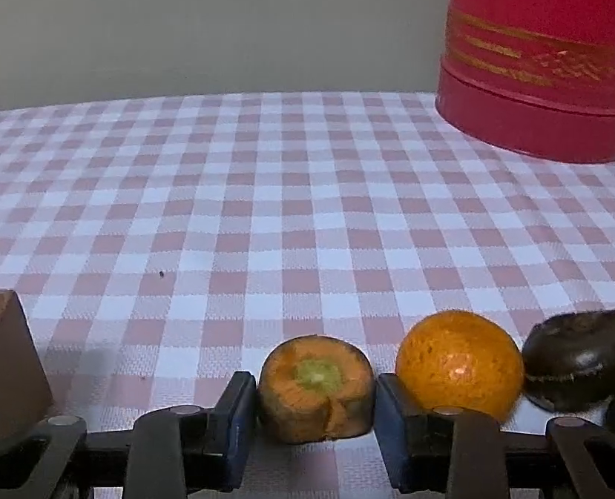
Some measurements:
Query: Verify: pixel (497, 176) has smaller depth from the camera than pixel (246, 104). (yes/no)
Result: Yes
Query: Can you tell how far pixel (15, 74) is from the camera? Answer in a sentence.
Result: Pixel (15, 74) sits 41.8 cm from the camera.
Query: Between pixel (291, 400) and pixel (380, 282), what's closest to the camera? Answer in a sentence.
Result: Out of pixel (291, 400) and pixel (380, 282), closest to the camera is pixel (291, 400).
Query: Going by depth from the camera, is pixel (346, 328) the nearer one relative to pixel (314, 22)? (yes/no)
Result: Yes
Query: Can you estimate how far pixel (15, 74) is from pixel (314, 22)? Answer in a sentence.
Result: Between pixel (314, 22) and pixel (15, 74), the distance is 26.0 cm.
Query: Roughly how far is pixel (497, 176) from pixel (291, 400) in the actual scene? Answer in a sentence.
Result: The 3D distance between pixel (497, 176) and pixel (291, 400) comes to 21.0 cm.
